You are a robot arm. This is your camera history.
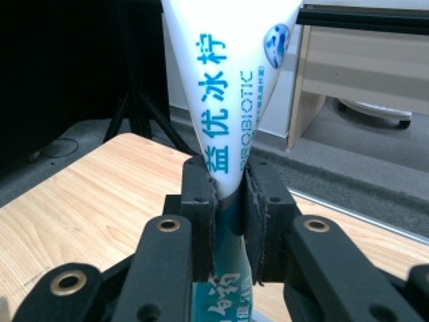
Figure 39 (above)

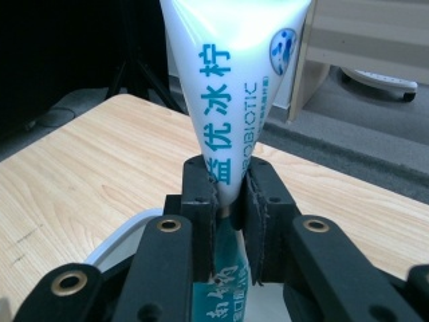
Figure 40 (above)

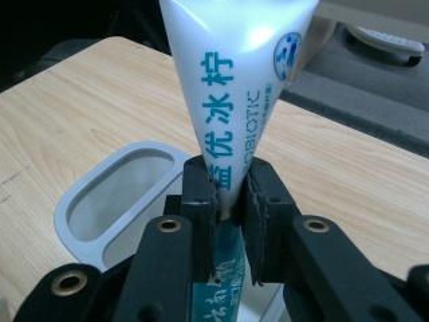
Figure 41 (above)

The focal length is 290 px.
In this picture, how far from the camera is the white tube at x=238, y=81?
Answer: approx. 0.07m
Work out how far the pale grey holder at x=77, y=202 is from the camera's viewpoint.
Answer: approx. 0.15m
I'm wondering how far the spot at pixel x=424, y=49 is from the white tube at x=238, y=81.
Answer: approx. 1.86m
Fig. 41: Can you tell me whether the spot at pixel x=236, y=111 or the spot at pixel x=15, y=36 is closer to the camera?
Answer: the spot at pixel x=236, y=111
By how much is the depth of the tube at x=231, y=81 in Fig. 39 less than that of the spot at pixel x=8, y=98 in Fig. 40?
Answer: 1.20m
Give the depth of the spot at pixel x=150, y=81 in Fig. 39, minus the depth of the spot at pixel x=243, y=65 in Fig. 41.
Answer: 1.48m
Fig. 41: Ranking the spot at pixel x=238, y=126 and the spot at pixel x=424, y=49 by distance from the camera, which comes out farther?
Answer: the spot at pixel x=424, y=49
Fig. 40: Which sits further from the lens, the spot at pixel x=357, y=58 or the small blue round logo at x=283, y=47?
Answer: the spot at pixel x=357, y=58
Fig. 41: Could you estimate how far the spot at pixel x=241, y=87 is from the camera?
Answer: approx. 0.07m
